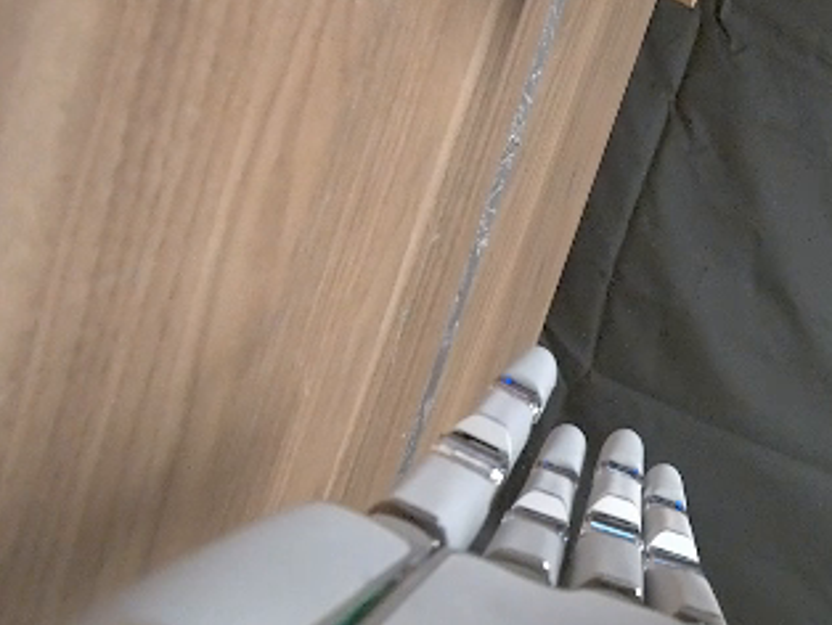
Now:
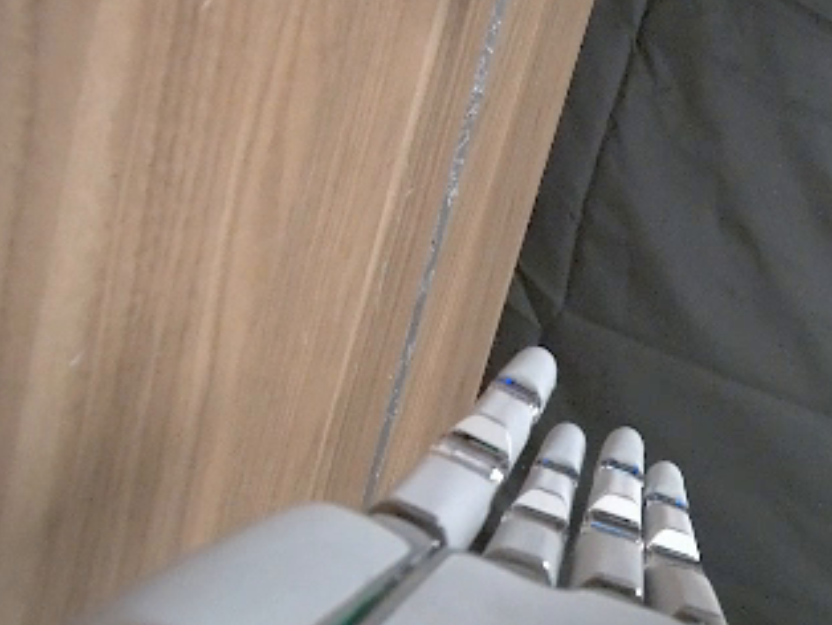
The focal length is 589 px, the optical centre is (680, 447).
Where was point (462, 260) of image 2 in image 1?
[488, 314]
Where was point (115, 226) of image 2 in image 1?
[61, 241]
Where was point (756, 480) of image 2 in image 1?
[789, 554]
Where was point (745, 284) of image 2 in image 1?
[780, 347]
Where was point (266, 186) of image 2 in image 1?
[267, 213]
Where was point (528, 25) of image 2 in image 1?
[568, 80]
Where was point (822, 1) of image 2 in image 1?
out of view
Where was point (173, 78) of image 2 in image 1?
[152, 71]
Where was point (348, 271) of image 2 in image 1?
[361, 317]
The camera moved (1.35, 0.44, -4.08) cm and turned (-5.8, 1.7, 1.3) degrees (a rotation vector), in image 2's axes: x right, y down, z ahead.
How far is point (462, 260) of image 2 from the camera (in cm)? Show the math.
Match in image 1: (488, 314)
Lens distortion: small, but non-square pixels can throw off triangulation
Estimated depth ≈ 46.6 cm
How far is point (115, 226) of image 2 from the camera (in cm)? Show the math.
Match in image 1: (61, 241)
Lens distortion: small, but non-square pixels can throw off triangulation
Estimated depth ≈ 16.4 cm
